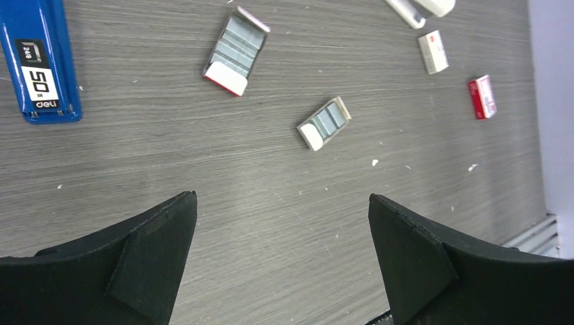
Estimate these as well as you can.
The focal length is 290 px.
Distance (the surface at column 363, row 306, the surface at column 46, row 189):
34cm
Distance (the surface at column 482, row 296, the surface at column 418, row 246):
3cm
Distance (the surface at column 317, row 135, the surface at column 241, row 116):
8cm
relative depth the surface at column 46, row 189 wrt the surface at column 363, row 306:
-15cm
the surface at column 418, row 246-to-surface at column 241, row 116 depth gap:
18cm
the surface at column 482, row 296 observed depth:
6cm
